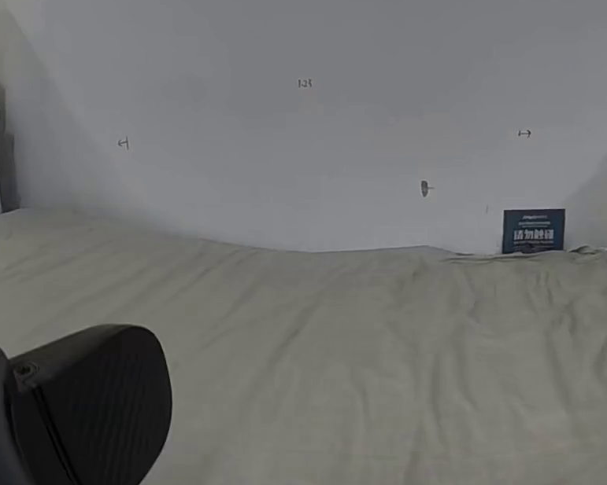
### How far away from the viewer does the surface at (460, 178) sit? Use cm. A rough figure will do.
About 114 centimetres from the camera.

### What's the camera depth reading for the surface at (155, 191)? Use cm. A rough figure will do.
It's 143 centimetres away.

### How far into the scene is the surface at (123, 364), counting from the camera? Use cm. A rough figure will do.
I'd say 9 centimetres.

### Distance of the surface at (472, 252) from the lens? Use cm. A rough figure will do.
The depth is 119 centimetres.

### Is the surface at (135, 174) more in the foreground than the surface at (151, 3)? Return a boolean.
False

